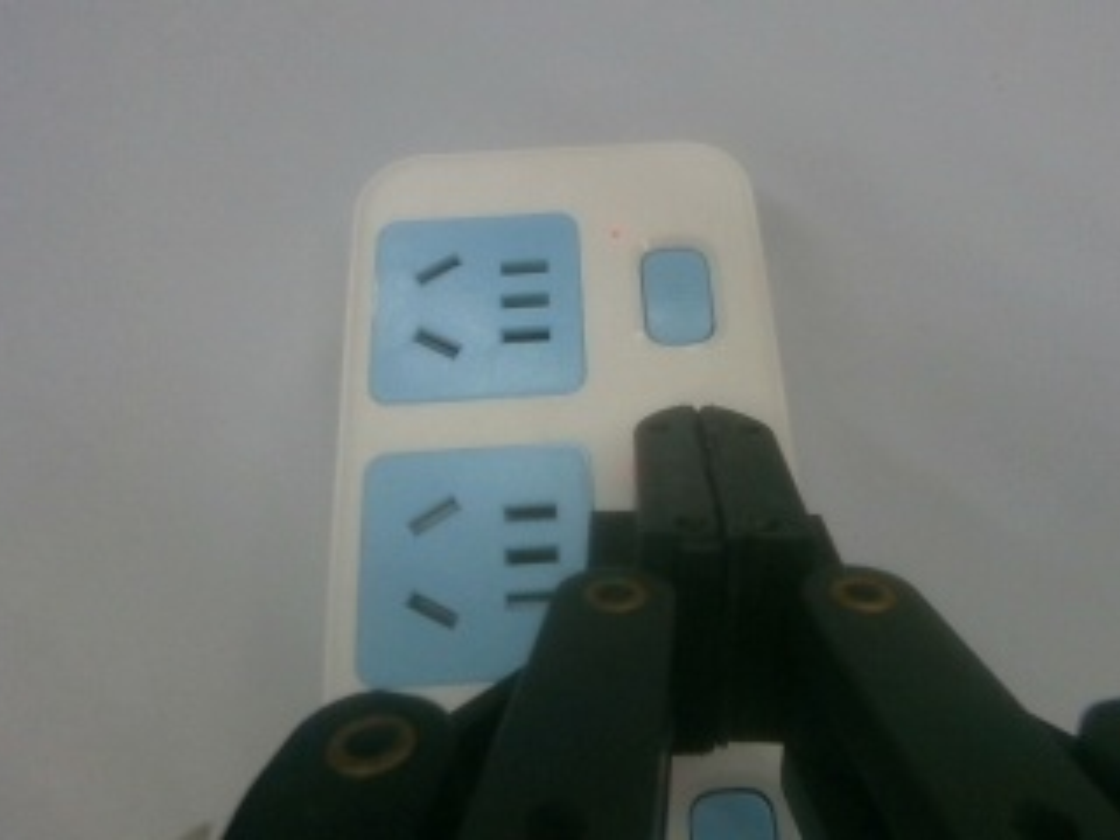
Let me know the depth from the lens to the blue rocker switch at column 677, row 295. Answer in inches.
The blue rocker switch at column 677, row 295 sits about 5.0 in away.

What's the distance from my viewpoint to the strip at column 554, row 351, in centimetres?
12.3 cm or so.

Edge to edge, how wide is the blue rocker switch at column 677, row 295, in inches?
0.5 in wide.

